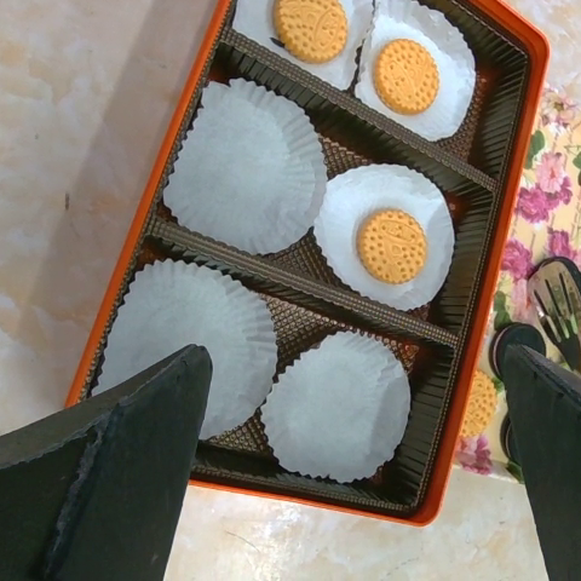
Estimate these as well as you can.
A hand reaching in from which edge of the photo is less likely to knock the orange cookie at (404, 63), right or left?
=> left
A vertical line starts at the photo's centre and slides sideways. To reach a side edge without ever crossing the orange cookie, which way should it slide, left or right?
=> left
